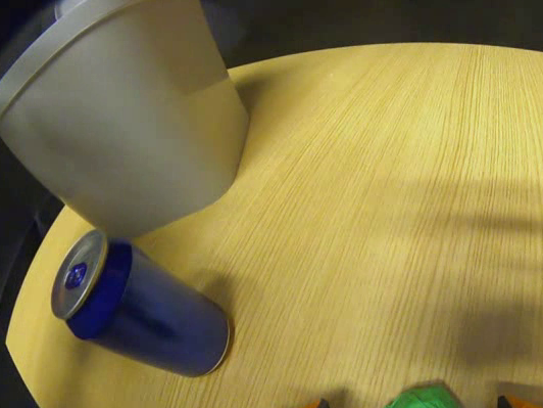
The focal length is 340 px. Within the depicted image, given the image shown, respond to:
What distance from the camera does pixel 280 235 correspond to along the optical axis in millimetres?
244

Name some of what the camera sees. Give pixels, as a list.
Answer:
- pop can [140,304]
- garbage bin [119,138]

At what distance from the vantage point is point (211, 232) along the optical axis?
11.40 inches

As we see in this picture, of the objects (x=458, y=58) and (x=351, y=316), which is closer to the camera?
(x=351, y=316)

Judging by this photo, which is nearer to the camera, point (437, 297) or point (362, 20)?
point (437, 297)

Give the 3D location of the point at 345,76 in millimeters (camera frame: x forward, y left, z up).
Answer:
(406, -80, 193)

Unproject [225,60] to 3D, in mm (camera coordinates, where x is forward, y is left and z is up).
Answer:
(579, 114, 304)

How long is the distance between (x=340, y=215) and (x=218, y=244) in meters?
0.105

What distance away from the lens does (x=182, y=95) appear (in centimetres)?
26.7

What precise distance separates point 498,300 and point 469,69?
1.070 feet

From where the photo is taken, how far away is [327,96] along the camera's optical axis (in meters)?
0.376

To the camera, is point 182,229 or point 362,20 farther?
point 362,20

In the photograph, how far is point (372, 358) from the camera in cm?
15.6

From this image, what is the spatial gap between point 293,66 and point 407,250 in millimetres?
436

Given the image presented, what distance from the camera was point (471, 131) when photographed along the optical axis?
0.239 meters

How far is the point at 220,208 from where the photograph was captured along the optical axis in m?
0.308

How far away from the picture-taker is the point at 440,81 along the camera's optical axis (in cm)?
31.8

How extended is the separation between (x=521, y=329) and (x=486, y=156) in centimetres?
15.1
